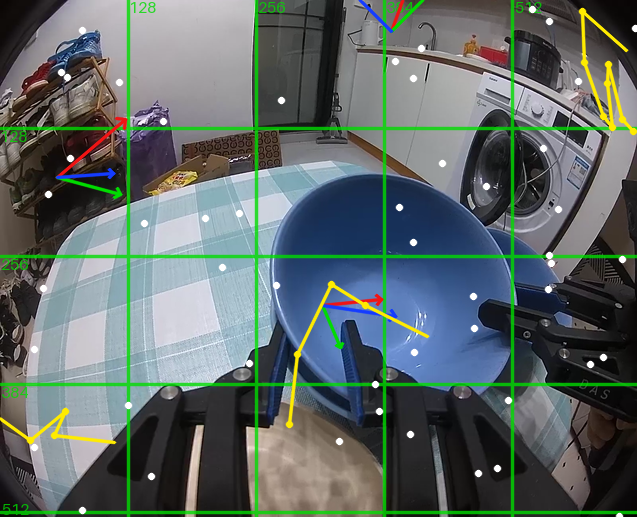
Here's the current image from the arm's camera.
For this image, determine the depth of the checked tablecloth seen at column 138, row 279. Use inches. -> 10.2 inches.
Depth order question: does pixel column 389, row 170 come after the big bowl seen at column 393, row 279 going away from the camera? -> Yes.
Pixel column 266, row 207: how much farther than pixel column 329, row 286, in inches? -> 7.4 inches.
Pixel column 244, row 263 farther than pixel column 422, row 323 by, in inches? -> 3.9 inches.
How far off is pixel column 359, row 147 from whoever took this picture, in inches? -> 73.6 inches.
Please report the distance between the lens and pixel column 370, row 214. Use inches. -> 7.6 inches.
